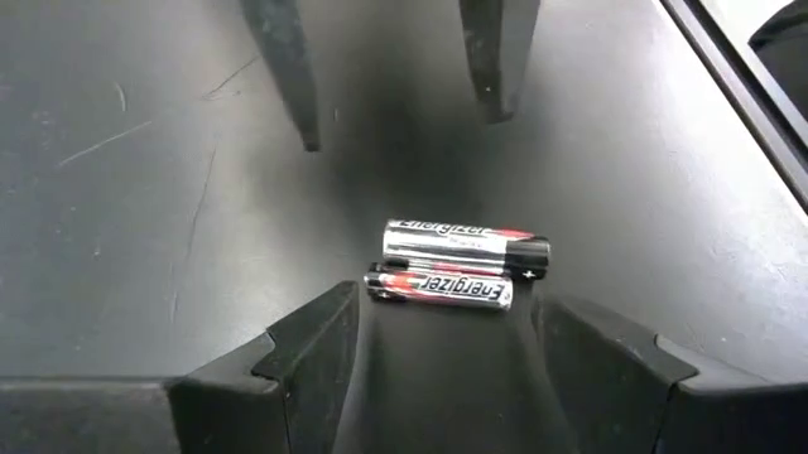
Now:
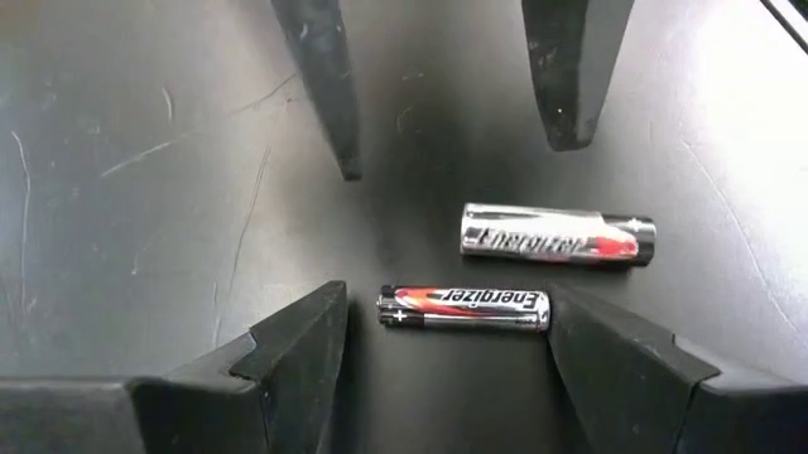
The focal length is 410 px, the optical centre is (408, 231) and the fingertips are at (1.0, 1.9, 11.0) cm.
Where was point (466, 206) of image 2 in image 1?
[388, 220]
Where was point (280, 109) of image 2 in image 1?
[230, 100]
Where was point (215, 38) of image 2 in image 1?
[167, 38]
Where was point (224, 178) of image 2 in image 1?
[178, 164]
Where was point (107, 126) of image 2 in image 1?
[62, 119]
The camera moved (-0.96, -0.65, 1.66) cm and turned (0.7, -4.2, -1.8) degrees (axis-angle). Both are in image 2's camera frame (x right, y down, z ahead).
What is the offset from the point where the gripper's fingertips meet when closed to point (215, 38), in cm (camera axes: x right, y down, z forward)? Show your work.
In image 1: (167, 38)
Lens distortion: small
Corrected for the turn = (167, 38) rotated by (-0.7, 4.2, 1.8) degrees = (213, 45)
Disparity in y = 45 - 38 = 7 px, too small to triangulate
Depth by eye ≈ 15.2 cm
Right of the camera = (x - centre x) · depth / focal length = (215 - 408) · 15.2 / 410 = -7.2 cm
Down from the camera = (y - centre y) · depth / focal length = (38 - 231) · 15.2 / 410 = -7.2 cm
Offset = (right, down, depth) - fingertips = (-7.2, -7.2, 15.2) - (1.0, 1.9, 11.0) = (-8.2, -9.1, 4.2) cm
If I closed now, would that point be between the fingertips? no
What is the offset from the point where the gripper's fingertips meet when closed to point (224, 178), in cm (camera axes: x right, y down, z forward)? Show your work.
In image 1: (178, 164)
Lens distortion: small
Corrected for the turn = (178, 164) rotated by (-0.7, 4.2, 1.8) degrees = (218, 165)
Disparity in y = 165 - 178 = -13 px
Pixels from centre = 165 - 231 = -66 px
Depth = (focal length · move down - pixels from centre · move ahead) / disparity = (410 · (-0.65) - (-66) · 1.66) / (-13) = (-266.5 - (-109.56)) / (-13) = -156.94 / (-13) = 12.1 cm
Right of the camera = (x - centre x) · depth / focal length = (224 - 408) · 12.1 / 410 = -5.4 cm
Down from the camera = (y - centre y) · depth / focal length = (178 - 231) · 12.1 / 410 = -1.6 cm
Offset = (right, down, depth) - fingertips = (-5.4, -1.6, 12.1) - (1.0, 1.9, 11.0) = (-6.4, -3.5, 1.1) cm
If I closed now, would that point be between the fingertips? no
